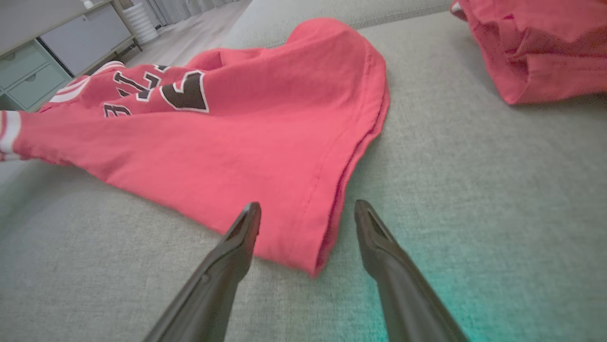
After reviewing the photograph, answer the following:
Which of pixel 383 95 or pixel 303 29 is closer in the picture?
pixel 383 95

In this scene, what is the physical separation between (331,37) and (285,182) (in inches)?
4.78

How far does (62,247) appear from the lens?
0.155m

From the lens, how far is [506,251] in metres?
0.092

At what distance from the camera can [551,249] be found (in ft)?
0.289

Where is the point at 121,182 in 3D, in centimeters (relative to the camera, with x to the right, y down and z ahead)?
(-13.7, -0.6, 17.2)

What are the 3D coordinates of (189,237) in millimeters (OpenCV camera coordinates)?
(-64, 27, 131)

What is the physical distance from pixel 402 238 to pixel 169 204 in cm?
13.7

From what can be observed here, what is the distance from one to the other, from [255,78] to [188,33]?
2.985m

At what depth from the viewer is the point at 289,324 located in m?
0.095

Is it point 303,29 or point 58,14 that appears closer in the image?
point 303,29

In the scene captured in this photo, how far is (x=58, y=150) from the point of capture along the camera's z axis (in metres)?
0.192

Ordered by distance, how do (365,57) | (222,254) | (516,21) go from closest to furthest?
(222,254) → (516,21) → (365,57)

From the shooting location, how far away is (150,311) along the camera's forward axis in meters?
0.112

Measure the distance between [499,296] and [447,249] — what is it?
23mm

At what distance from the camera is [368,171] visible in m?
0.130

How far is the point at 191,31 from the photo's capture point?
2402mm

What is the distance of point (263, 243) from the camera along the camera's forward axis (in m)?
0.115

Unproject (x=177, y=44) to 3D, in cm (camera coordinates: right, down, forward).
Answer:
(-120.4, -137.5, 217.2)

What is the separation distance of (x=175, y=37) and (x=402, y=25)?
298.1 cm

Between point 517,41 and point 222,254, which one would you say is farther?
point 517,41

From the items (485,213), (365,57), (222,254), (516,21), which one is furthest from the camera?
(365,57)

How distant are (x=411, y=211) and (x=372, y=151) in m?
0.044
